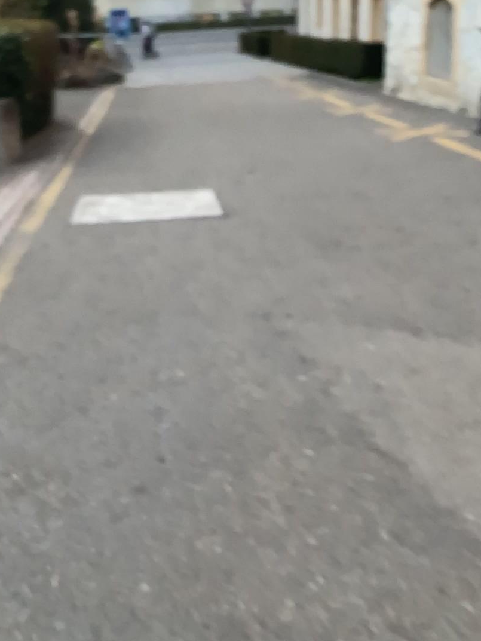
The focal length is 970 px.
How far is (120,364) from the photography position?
13.1ft

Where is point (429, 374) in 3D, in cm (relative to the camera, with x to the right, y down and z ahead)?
(72, 20, 379)

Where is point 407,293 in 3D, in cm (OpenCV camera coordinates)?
(81, -13, 479)

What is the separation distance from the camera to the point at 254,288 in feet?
16.3

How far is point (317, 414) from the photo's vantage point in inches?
136

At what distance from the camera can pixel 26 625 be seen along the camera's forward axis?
2321 millimetres

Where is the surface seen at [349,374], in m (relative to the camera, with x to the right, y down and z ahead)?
(0.42, 0.20, 3.82)

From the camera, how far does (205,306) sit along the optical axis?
4714 millimetres

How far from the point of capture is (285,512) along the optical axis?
2.81 m

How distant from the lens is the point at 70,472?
308cm

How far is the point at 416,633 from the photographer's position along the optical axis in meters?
2.29

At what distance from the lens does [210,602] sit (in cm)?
240
